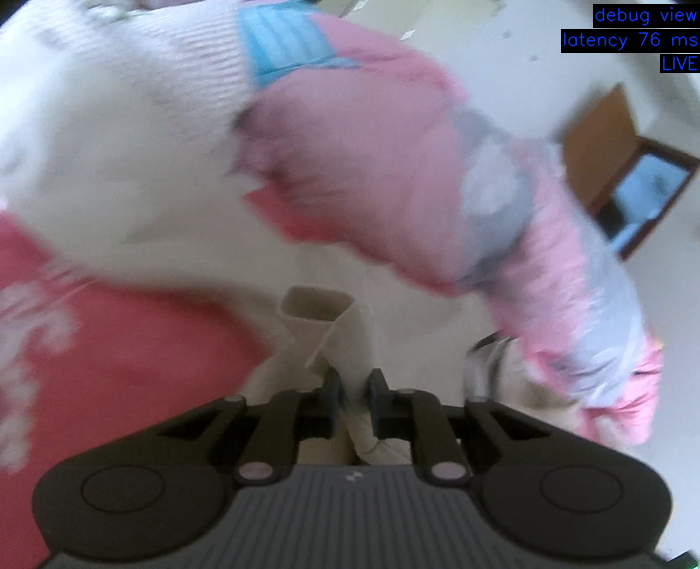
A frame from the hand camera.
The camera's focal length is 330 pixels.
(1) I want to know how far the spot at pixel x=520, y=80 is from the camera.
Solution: 66.9 inches.
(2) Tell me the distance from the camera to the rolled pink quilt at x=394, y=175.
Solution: 15.3 inches.
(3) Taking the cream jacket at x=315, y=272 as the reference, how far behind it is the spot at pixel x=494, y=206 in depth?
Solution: 3.8 inches.
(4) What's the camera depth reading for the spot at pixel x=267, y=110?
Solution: 14.1 inches.
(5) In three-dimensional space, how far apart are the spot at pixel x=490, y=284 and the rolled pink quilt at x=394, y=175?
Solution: 11.5 inches.
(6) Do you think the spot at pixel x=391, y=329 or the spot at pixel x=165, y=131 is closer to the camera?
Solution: The spot at pixel x=165, y=131.
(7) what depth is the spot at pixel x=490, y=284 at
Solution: 22.1 inches.
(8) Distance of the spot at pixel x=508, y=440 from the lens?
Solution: 2.7 inches.
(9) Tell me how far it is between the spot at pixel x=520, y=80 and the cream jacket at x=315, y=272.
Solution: 93.6 inches.
